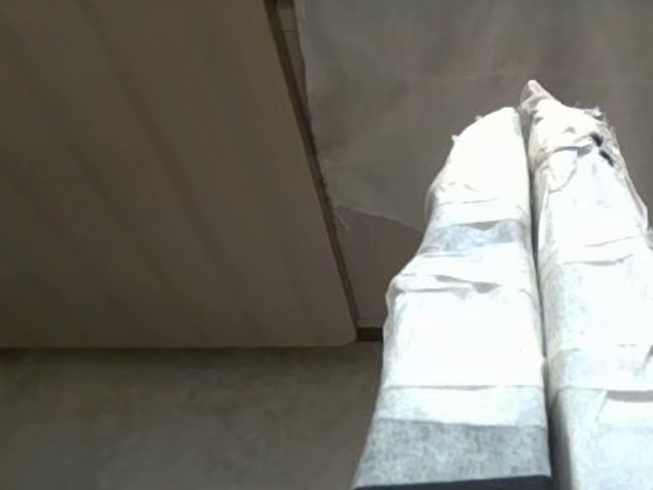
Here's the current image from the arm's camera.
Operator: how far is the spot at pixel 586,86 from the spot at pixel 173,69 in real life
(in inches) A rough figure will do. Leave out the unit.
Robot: 7
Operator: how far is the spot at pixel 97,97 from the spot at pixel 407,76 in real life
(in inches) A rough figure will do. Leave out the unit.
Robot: 6
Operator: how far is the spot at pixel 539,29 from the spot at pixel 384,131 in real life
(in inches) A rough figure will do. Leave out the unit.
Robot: 4
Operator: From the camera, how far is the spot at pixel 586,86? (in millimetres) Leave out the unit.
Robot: 403
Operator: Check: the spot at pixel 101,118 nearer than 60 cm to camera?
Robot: Yes
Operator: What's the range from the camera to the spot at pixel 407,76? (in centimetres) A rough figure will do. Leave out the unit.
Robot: 41
